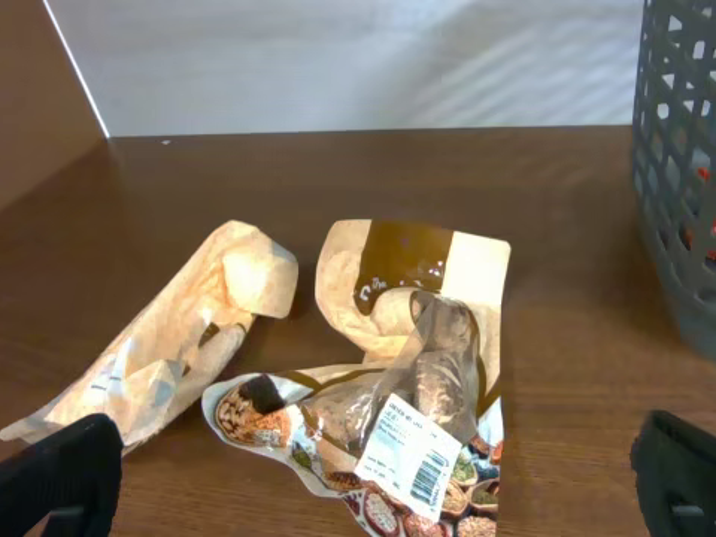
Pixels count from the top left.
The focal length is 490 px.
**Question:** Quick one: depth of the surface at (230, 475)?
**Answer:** 266 millimeters

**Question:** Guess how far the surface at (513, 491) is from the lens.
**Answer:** 234 millimeters

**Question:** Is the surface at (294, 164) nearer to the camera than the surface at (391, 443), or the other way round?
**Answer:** the surface at (391, 443)

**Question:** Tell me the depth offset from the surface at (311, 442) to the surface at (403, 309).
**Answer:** 75 millimeters

